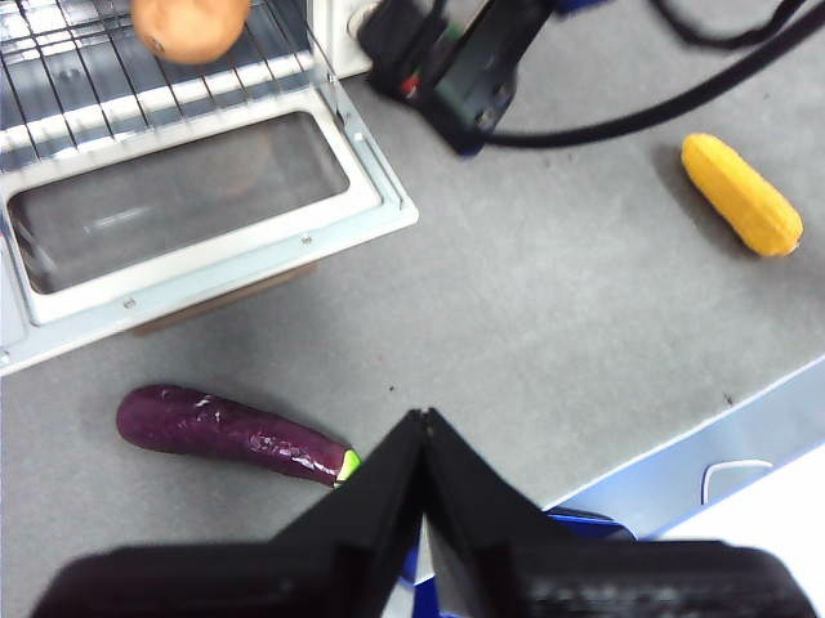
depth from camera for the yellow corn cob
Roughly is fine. 20in
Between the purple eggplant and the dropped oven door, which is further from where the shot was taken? The dropped oven door
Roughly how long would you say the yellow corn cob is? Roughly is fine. 5in
